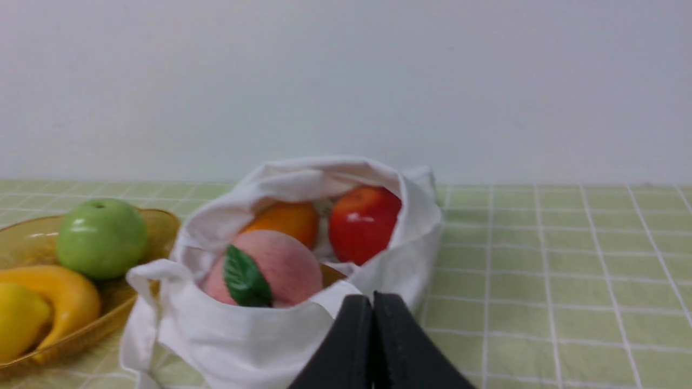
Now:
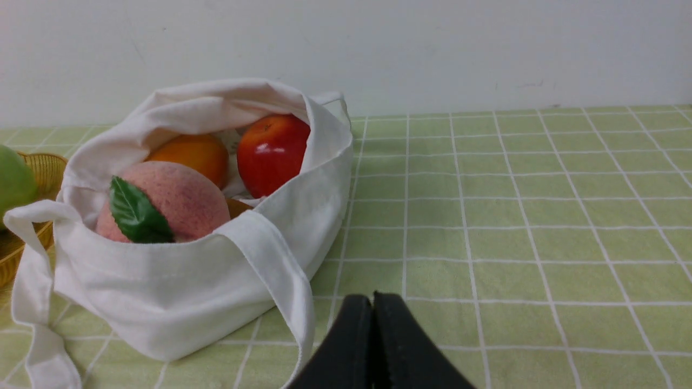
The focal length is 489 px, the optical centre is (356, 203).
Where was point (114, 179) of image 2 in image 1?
[229, 247]
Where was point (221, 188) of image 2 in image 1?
[313, 251]
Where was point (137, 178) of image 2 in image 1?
[248, 246]
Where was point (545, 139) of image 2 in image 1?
[636, 216]
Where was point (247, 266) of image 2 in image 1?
hidden
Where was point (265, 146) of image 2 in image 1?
[355, 214]
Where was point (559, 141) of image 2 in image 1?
[652, 220]
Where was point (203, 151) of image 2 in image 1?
[299, 217]
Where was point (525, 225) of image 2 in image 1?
[613, 306]
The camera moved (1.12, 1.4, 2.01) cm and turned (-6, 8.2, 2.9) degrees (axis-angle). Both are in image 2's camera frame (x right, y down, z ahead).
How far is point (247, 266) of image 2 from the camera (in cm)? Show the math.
Match in image 1: hidden, so can't triangulate
Depth by eye ≈ 29.5 cm
